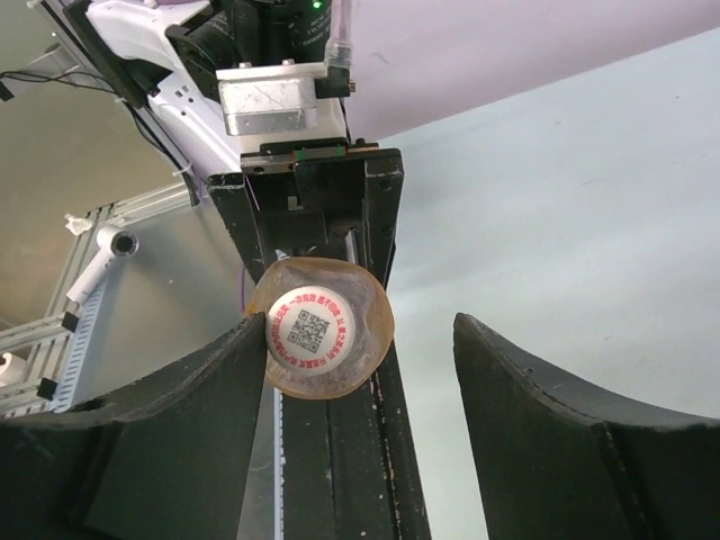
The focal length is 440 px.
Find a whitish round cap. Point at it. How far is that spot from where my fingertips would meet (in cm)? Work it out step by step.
Where the fingertips would meet: pixel (361, 322), depth ≈ 14.9 cm
Whitish round cap: pixel (311, 321), depth ≈ 14.7 cm
Ahead = object depth − fingertip depth = 14.7 − 14.9 = -0.2 cm
Right of the fingertips ≈ -1.7 cm
Down from the fingertips ≈ -0.1 cm
Total distance = √(ahead² + right² + down²) = √((-0.2)² + (-1.7)² + (-0.1)²) = 1.7 cm
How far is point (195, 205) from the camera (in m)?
0.865
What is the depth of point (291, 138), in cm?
25.0
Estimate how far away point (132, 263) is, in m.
0.817
